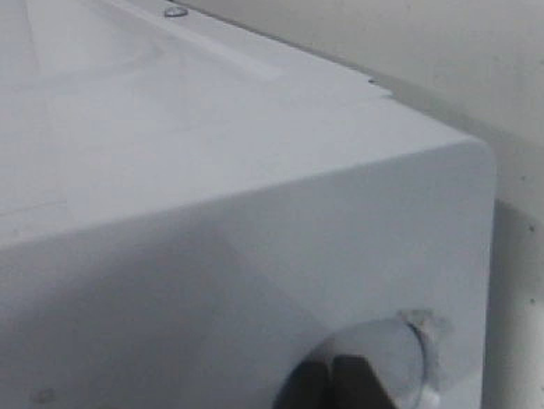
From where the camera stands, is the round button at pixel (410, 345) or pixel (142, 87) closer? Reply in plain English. It's the round button at pixel (410, 345).
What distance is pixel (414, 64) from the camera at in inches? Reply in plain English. 6.5 inches from the camera.
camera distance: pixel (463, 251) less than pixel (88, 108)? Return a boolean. True
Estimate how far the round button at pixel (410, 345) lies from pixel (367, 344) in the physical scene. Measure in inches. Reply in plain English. Close to 0.4 inches.
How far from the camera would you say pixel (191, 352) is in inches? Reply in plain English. Looks like 3.9 inches.
